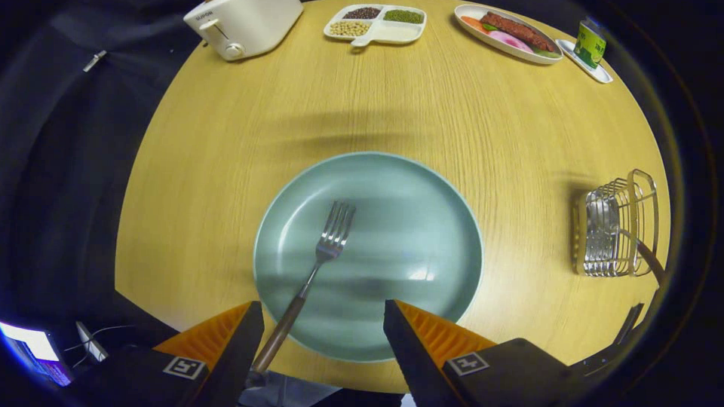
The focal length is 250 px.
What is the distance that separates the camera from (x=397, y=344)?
11.3cm

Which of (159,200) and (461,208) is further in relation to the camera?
(159,200)

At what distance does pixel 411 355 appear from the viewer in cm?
9.3

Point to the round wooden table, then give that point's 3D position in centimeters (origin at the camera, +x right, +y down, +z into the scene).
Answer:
(214, 157), at (-19.7, -7.5, 28.8)

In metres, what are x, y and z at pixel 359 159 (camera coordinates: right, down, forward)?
(-0.002, -0.047, 0.228)

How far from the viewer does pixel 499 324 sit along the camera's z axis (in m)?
0.187

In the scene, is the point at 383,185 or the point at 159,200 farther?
the point at 159,200

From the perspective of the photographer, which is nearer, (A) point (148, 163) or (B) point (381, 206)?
(B) point (381, 206)

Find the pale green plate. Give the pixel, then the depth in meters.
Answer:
(418, 232), 0.221 meters

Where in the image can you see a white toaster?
(243, 16)

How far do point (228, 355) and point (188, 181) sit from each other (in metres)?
0.306

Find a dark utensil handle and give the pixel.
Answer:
(651, 259)

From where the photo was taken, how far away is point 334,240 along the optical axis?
0.751ft

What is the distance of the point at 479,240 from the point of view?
19.2cm

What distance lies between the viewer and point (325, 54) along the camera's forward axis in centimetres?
31.1

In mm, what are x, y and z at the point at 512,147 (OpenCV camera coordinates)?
(168, -71, 230)

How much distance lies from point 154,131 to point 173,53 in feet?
1.869

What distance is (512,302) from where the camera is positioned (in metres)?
0.191

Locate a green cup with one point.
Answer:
(589,43)

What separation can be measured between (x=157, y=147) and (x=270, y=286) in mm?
368

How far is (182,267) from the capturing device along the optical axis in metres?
0.254

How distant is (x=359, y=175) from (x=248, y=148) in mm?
153

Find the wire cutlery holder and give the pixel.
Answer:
[616, 225]
